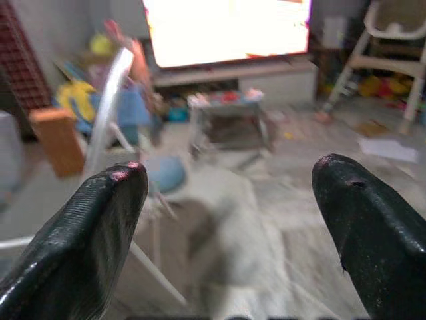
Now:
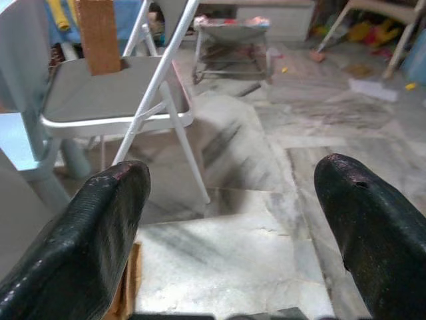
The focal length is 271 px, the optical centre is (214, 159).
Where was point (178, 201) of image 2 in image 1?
[153, 302]
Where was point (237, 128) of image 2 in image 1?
[230, 207]
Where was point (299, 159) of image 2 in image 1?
[295, 243]
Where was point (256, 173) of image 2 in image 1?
[244, 263]
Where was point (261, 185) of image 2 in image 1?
[247, 280]
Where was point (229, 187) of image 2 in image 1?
[210, 284]
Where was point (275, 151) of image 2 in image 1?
[269, 233]
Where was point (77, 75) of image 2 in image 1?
[45, 181]
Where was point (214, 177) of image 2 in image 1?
[196, 271]
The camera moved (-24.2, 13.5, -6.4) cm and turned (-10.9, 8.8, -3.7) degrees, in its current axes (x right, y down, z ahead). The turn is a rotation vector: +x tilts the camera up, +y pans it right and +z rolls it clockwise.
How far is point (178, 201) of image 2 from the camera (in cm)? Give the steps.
Same point in image 1: (153, 302)
Lens distortion: small
With the camera's turn undone = (153, 302) rotated by (10.9, -8.8, 3.7) degrees = (106, 241)
Parallax in x = 106 - 178 = -72 px
Pixels from centre = 106 - 214 = -108 px
Depth = (focal length * move right - pixels from centre * move ahead) / parallax = (271 * (-24.2) - (-108) * (-6.4)) / (-72) = (-6558.2 - 691.2) / (-72) = -7249.4 / (-72) = 100.7 cm
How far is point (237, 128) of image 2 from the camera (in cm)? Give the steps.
Same point in image 1: (230, 207)
Lens distortion: small
With the camera's turn undone = (230, 207) rotated by (10.9, -8.8, 3.7) degrees = (187, 155)
Parallax in x = 187 - 237 = -50 px
Pixels from centre = 187 - 214 = -27 px
Depth = (focal length * move right - pixels from centre * move ahead) / parallax = (271 * (-24.2) - (-27) * (-6.4)) / (-50) = (-6558.2 - 172.8) / (-50) = -6731 / (-50) = 134.6 cm
